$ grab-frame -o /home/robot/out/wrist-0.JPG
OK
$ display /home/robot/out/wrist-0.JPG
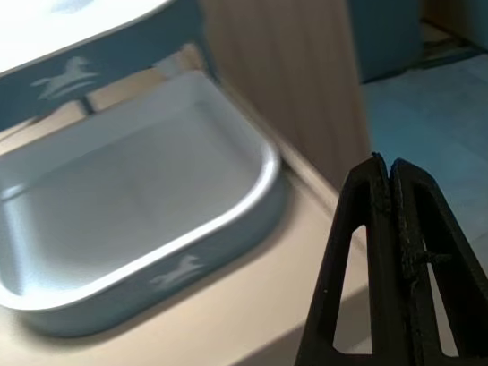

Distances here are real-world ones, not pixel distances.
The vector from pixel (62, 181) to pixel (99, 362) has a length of 32.8 cm.
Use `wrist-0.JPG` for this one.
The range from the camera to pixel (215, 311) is 61.6 cm.
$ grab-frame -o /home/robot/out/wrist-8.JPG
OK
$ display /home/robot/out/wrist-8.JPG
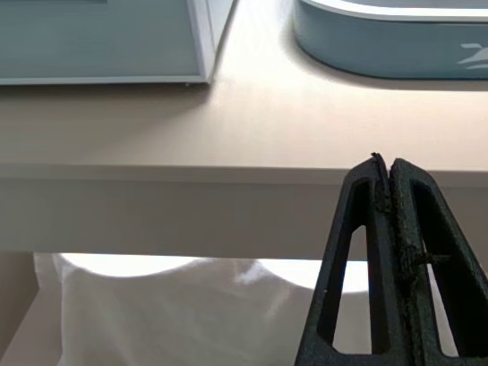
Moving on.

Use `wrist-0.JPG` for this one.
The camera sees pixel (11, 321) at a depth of 68.6 cm.
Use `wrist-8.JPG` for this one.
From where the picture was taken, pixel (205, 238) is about 46.2 cm away.
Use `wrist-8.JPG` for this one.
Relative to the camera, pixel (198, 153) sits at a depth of 42.7 cm.
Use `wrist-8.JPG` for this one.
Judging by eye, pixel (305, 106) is 46.1 cm from the camera.
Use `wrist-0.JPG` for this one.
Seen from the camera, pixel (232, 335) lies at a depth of 58.8 cm.
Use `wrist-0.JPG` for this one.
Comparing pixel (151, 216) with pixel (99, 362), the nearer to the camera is pixel (99, 362).
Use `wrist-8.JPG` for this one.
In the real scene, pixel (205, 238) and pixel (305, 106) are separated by 13.0 cm, point to point.
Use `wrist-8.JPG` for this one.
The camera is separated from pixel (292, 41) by 54.5 cm.
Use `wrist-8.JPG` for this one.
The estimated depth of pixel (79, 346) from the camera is 76.8 cm.
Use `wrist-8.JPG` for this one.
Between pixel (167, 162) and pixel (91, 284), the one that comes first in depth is pixel (167, 162).
